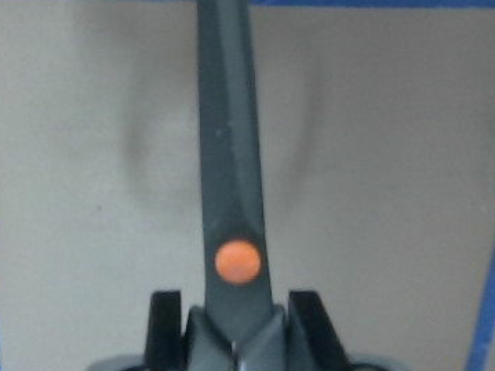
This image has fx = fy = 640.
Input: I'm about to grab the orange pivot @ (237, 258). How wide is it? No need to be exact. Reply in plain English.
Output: Around 1 centimetre, I'd say.
